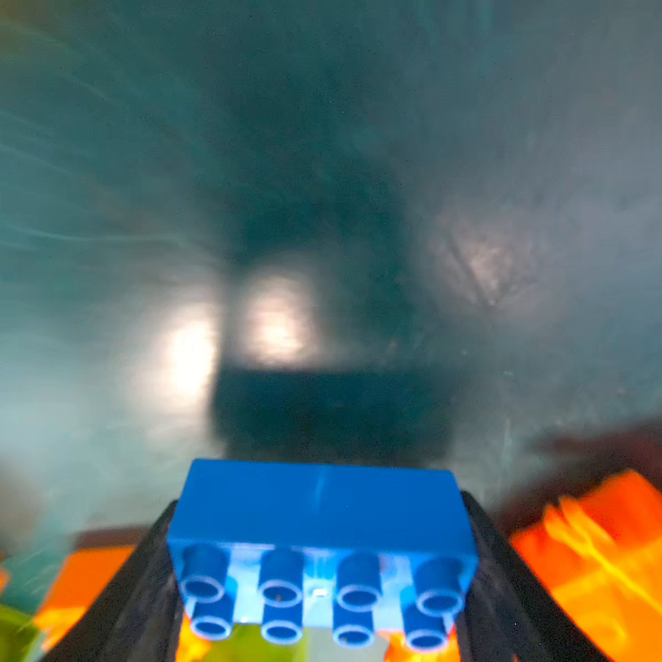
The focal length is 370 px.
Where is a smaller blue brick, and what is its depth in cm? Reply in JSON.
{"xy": [383, 518], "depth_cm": 7.5}
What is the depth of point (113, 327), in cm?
9.2
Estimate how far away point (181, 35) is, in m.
0.062
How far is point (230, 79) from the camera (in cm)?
6.5
